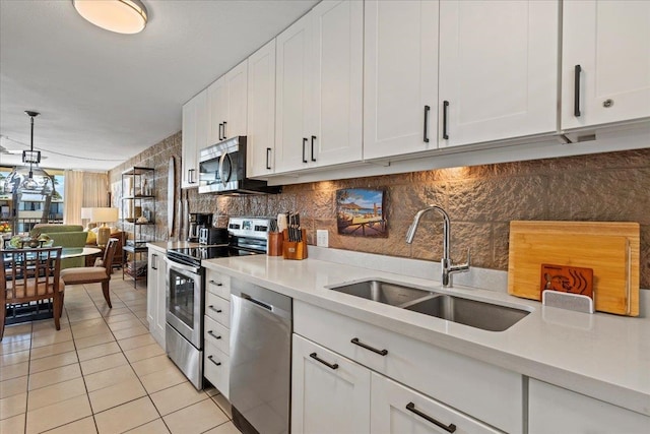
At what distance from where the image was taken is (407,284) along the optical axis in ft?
4.85

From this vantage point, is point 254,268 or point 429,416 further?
point 254,268

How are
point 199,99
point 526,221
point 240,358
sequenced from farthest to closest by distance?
1. point 199,99
2. point 240,358
3. point 526,221

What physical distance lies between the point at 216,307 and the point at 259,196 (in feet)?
3.69

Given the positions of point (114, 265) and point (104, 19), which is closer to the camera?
point (104, 19)

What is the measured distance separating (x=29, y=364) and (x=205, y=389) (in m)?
1.55

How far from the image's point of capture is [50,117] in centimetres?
392

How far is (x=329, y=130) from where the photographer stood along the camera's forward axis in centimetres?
169

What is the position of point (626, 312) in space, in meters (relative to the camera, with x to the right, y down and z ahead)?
(0.94, 0.30, 1.00)

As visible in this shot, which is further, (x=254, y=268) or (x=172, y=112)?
(x=172, y=112)

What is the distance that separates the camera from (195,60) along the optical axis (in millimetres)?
2428

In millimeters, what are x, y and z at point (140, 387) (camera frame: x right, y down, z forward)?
(-1271, 1177, 2205)

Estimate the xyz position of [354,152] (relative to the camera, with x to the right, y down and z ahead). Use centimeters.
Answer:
(15, -31, 156)

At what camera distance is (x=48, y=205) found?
8.62m

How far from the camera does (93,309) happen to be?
395cm

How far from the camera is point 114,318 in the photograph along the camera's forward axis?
3.61 m

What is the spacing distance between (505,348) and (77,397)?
257cm

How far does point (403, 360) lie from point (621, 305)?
2.33 ft

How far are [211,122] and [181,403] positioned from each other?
7.14 ft

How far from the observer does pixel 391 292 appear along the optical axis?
1566 mm

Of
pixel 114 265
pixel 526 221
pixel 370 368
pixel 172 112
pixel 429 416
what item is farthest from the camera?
pixel 114 265

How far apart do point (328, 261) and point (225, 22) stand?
1.61m

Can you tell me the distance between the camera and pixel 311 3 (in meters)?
1.77
